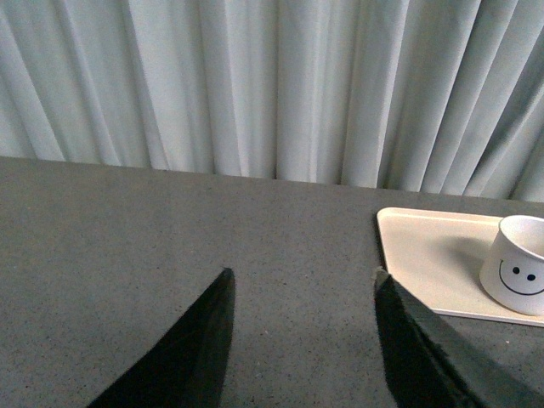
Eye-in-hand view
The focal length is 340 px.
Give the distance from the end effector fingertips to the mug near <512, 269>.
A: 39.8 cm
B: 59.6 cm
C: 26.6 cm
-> A
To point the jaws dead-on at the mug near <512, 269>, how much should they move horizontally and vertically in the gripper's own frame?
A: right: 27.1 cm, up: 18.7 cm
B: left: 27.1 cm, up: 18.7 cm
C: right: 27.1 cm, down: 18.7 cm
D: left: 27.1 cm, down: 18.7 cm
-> C
